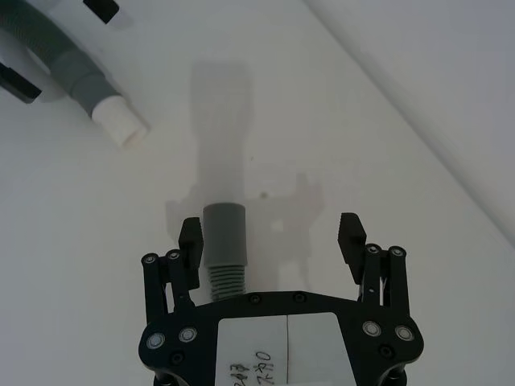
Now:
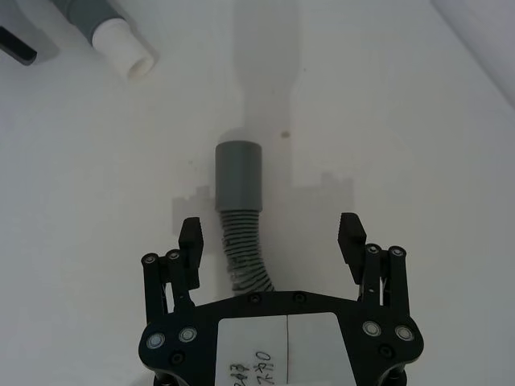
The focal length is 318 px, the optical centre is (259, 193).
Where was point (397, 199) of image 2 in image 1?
hidden
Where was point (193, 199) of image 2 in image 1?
hidden
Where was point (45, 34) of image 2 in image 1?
[44, 107]
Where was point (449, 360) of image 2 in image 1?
out of view
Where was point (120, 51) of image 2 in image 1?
[117, 124]
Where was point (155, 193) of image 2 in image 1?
hidden
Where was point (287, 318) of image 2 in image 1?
on the gripper
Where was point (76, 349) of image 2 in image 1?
out of view
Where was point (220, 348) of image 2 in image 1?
on the gripper
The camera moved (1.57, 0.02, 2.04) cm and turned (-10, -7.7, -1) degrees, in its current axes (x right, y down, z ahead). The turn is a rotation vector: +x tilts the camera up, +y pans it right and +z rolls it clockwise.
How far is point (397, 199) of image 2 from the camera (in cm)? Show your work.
Same point in image 1: hidden, so can't triangulate
Estimated depth ≈ 19.6 cm
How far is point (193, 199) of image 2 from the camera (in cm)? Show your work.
Same point in image 1: hidden, so can't triangulate
Estimated depth ≈ 18.3 cm
